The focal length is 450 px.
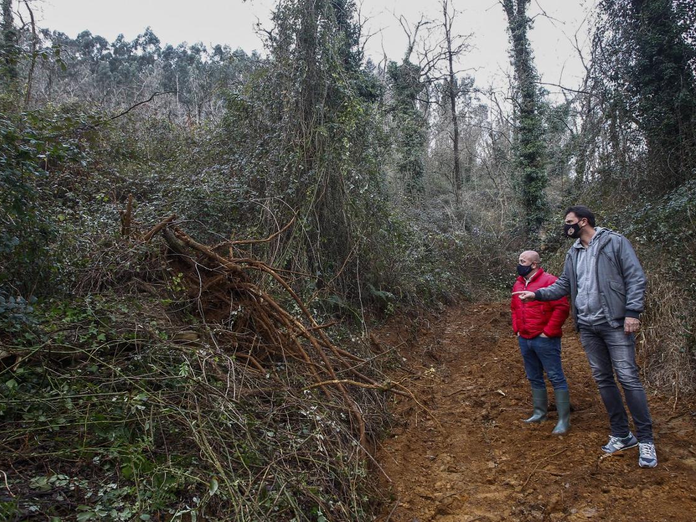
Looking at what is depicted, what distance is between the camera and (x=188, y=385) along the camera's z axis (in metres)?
3.07

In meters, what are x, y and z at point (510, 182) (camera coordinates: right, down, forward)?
(5.37, -2.59, 14.63)

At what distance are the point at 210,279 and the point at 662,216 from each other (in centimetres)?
612

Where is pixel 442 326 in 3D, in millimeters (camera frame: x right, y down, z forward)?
(1697, 1178, 7979)

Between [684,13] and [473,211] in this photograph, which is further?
[473,211]

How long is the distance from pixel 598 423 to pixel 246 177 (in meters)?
5.31

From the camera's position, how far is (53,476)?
2287mm

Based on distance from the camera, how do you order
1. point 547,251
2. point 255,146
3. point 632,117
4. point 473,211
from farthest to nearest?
1. point 473,211
2. point 547,251
3. point 632,117
4. point 255,146

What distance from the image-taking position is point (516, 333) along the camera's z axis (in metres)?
4.07

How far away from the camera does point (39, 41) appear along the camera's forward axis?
9.15 meters

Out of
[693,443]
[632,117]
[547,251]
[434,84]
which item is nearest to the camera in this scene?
[693,443]

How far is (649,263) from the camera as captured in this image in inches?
233

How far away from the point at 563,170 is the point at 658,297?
10715 millimetres

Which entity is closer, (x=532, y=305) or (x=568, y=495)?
(x=568, y=495)

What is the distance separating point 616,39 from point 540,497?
33.1 ft

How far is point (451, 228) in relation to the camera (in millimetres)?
12882

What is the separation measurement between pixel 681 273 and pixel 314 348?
14.1ft

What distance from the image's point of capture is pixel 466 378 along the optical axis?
18.5 feet

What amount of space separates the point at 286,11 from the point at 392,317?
5079mm

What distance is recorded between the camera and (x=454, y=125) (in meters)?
16.3

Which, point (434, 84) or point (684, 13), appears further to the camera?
point (434, 84)

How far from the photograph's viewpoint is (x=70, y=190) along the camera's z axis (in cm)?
698

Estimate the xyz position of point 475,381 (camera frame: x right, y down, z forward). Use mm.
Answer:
(1582, 1489, 5489)
